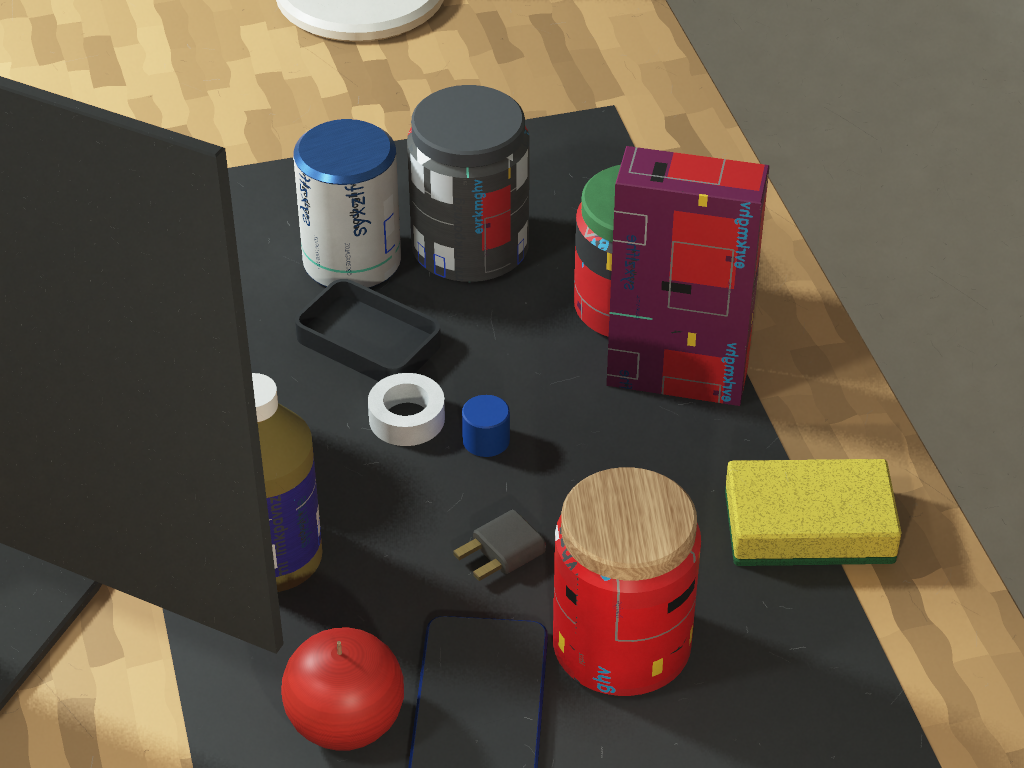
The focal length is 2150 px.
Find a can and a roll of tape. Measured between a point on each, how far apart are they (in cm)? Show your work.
Can: pixel (348, 202), depth ≈ 153.5 cm
Roll of tape: pixel (411, 424), depth ≈ 147.4 cm
Offset across the image ≈ 16.5 cm
Depth offset = 153.5 − 147.4 = 6.1 cm
Total distance = √(offset across the image² + depth offset²) = √(16.5² + 6.1²) = 17.6 cm
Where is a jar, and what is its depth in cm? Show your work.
Pixel: (469, 183)
Edge pixels: (468, 85), (468, 281)
Span in the image = 281 − 85 = 196 px
True span ≈ 14.4 cm
Distance = focal length × true span / span in the image = 2150 × 14.4 / 196 = 158.0 cm
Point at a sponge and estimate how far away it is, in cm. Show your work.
Pixel: (812, 512)
Edge pixels: (728, 513), (896, 511)
Span in the image = √((896 − 728)² + (513 − 511)²) = 168 px
True span ≈ 11.0 cm
Distance = focal length × true span / span in the image = 2150 × 11.0 / 168 = 140.8 cm
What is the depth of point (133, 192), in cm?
101.2
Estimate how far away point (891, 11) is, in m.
3.34
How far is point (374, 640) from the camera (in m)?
1.29
